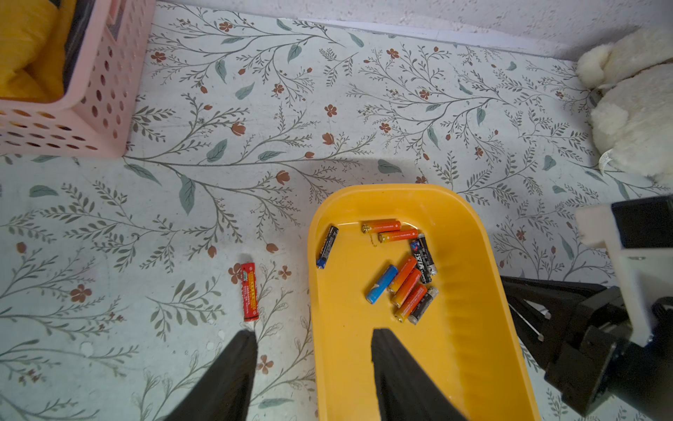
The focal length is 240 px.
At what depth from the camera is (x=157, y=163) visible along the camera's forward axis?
0.797 feet

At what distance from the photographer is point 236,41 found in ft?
0.987

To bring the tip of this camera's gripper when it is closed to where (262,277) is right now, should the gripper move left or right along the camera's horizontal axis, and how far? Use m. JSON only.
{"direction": "left", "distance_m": 0.057}

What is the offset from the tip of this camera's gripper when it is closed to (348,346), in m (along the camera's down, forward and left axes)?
(0.070, 0.124, -0.025)

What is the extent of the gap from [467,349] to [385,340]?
0.197 meters

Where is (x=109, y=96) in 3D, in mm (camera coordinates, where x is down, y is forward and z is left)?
(-94, 211, 188)

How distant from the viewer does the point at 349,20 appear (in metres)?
0.361

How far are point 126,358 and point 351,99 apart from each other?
1.111 ft

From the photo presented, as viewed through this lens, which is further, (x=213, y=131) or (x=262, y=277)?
(x=213, y=131)

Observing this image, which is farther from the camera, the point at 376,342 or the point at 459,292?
the point at 459,292

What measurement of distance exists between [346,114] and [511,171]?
237 millimetres

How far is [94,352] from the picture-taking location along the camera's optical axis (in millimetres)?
191

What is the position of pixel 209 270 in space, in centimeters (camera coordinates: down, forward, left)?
(5.5, 22.4, 10.5)

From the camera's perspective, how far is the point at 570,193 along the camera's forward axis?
32.4 cm

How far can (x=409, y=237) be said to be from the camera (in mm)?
259

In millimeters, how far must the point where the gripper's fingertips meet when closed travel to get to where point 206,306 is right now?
162

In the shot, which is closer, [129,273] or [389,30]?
[129,273]

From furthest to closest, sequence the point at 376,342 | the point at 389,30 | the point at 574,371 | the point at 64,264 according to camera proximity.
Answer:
the point at 389,30, the point at 64,264, the point at 574,371, the point at 376,342

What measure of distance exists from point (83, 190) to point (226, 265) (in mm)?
150

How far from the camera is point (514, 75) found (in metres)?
0.376

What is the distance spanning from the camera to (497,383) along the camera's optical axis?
7.72 inches

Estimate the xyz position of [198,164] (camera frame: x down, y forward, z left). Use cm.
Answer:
(-4.3, 25.0, 12.9)

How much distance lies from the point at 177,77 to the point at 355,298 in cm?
30.3

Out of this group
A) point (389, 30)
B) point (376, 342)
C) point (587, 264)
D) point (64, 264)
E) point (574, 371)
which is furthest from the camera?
point (389, 30)

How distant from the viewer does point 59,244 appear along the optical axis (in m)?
0.208

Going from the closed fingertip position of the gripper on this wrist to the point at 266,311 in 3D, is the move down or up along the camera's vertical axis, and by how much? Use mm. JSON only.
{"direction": "down", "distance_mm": 41}

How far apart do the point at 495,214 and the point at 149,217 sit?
38.9cm
